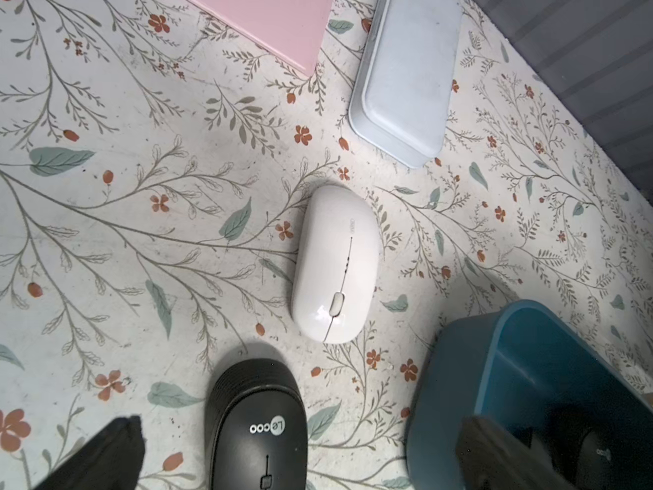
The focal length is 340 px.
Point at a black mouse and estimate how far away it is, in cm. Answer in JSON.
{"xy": [254, 431], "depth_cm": 18.4}
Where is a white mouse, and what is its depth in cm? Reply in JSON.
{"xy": [337, 262], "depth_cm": 23.0}
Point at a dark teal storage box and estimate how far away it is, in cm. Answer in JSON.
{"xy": [511, 364], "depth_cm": 31.4}
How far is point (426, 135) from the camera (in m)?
0.294
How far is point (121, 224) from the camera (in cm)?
20.6
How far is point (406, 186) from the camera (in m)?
0.313
